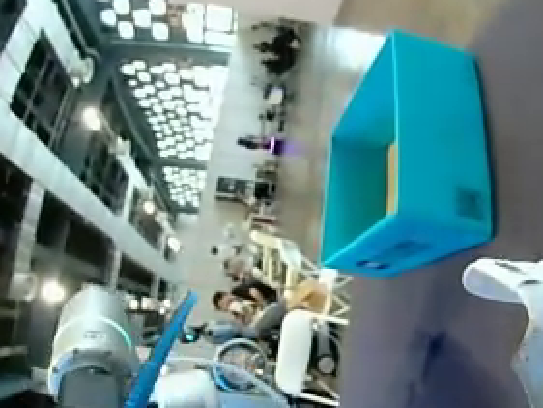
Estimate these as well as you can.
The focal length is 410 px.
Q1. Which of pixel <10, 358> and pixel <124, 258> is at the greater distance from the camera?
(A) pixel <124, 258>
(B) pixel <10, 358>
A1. (A) pixel <124, 258>

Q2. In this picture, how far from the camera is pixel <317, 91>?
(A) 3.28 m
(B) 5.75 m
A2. (B) 5.75 m

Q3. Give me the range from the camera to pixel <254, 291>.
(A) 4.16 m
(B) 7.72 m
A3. (A) 4.16 m

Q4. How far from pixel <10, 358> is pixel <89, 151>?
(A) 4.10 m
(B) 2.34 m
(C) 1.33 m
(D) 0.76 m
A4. (A) 4.10 m

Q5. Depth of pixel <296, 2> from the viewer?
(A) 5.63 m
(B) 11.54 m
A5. (A) 5.63 m

